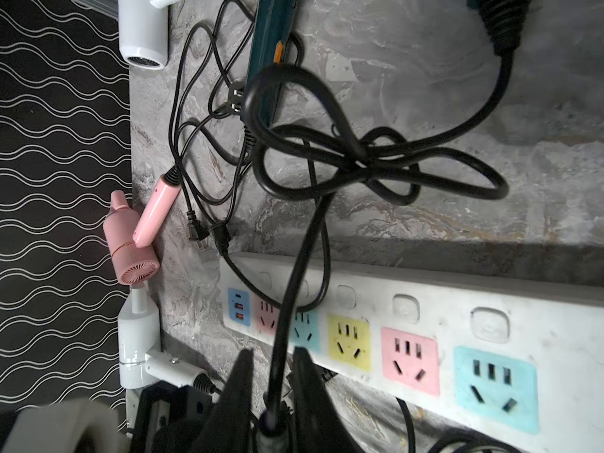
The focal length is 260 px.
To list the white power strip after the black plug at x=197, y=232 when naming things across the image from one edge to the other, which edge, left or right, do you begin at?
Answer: left
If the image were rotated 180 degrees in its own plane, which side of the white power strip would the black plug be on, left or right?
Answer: right
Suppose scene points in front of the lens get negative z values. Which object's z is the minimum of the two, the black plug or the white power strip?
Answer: the black plug
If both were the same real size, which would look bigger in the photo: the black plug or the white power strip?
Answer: the white power strip
